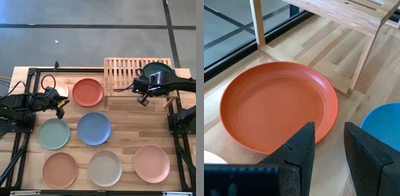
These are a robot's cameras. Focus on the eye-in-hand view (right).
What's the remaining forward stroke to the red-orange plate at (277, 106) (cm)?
20.6 centimetres.
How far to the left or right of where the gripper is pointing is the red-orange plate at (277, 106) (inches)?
Left 3.2 inches.
